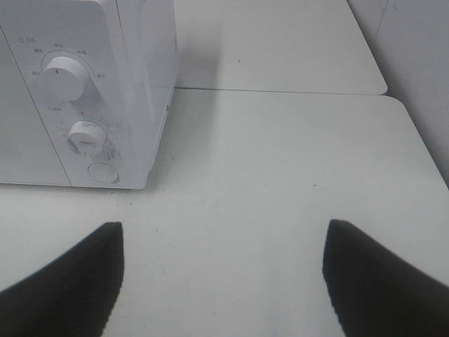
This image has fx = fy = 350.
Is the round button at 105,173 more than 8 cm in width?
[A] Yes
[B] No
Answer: B
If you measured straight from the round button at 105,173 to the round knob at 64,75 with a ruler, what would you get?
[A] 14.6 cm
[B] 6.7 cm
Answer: A
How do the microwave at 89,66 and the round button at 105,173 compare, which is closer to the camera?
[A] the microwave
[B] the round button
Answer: A
